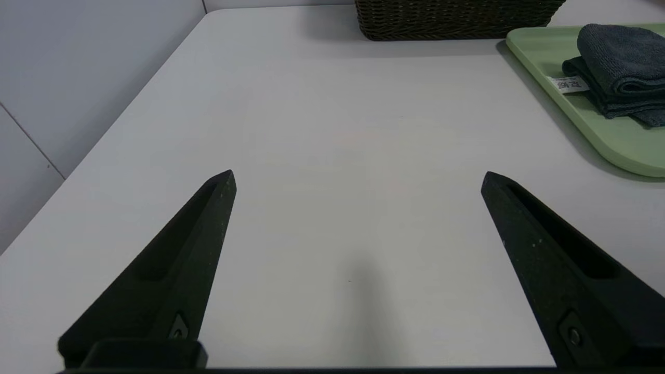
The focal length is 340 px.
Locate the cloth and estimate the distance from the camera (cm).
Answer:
(621,73), 27.8 cm

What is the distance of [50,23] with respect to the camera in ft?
0.946

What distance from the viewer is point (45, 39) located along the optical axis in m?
0.284

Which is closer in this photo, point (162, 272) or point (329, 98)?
point (162, 272)

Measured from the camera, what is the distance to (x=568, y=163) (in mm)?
260

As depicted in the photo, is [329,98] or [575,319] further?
[329,98]

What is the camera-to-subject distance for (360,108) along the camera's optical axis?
1.079 ft

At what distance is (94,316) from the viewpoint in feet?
0.213

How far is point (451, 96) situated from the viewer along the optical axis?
338 millimetres

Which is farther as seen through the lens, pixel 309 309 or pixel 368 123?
pixel 368 123

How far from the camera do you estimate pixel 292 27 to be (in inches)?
19.46

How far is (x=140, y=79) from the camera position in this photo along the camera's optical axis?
40.9 cm

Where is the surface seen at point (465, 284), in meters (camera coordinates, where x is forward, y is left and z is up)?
(0.193, -0.077, -0.055)

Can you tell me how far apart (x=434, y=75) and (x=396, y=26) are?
10.2 centimetres

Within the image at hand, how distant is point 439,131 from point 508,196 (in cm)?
20.4

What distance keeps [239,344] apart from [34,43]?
0.298 meters

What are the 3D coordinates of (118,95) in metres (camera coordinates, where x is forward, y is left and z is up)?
(0.371, 0.238, 0.105)

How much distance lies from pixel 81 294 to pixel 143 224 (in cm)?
5.7
